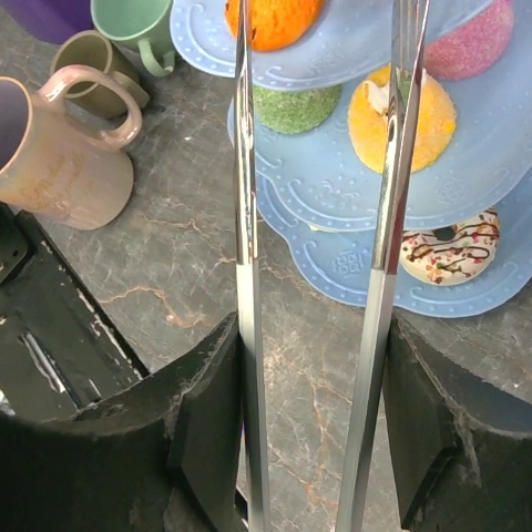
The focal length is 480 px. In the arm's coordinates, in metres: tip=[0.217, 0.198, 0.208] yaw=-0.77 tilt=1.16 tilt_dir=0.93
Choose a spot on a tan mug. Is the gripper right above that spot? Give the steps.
Tan mug: at (24, 155)
Spot straight below the gripper: (402, 359)
Offset right in the picture ~ -0.241 m
Offset up in the picture ~ 0.138 m
Picture right, in the arm's axes = (cos(yaw), sin(yaw)) = (cos(-0.77), sin(-0.77)) = (0.718, -0.696)
Picture up, in the arm's axes = (-sin(yaw), cos(yaw)) = (0.696, 0.718)
Move = offset right * picture right + offset up * picture up = -0.241 * (0.718, -0.696) + 0.138 * (0.696, 0.718) = (-0.077, 0.267) m
Target = tip + move = (0.217, 0.198) + (-0.077, 0.267) = (0.140, 0.465) m
Length of the move = sqrt((-0.077)**2 + 0.267**2) = 0.278 m
Lined up (within 0.02 m)? 0.278 >= 0.02, so no
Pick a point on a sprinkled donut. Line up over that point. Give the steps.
Sprinkled donut: at (449, 254)
Spot straight below the gripper: (402, 359)
Offset right in the picture ~ 0.037 m
Offset up in the picture ~ 0.062 m
Picture right, in the arm's axes = (cos(yaw), sin(yaw)) = (cos(-0.77), sin(-0.77)) = (0.718, -0.696)
Picture up, in the arm's axes = (-sin(yaw), cos(yaw)) = (0.696, 0.718)
Move = offset right * picture right + offset up * picture up = 0.037 * (0.718, -0.696) + 0.062 * (0.696, 0.718) = (0.070, 0.019) m
Target = tip + move = (0.217, 0.198) + (0.070, 0.019) = (0.287, 0.217) m
Length of the move = sqrt(0.070**2 + 0.019**2) = 0.073 m
Lined up before the move (within 0.02 m)? 0.073 >= 0.02, so no
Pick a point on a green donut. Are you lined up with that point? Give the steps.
Green donut: at (293, 113)
Spot straight below the gripper: (402, 359)
Offset right in the picture ~ -0.039 m
Offset up in the picture ~ 0.128 m
Picture right, in the arm's axes = (cos(yaw), sin(yaw)) = (cos(-0.77), sin(-0.77)) = (0.718, -0.696)
Picture up, in the arm's axes = (-sin(yaw), cos(yaw)) = (0.696, 0.718)
Move = offset right * picture right + offset up * picture up = -0.039 * (0.718, -0.696) + 0.128 * (0.696, 0.718) = (0.061, 0.119) m
Target = tip + move = (0.217, 0.198) + (0.061, 0.119) = (0.278, 0.317) m
Length of the move = sqrt(0.061**2 + 0.119**2) = 0.134 m
Lined up (within 0.02 m)? 0.134 >= 0.02, so no
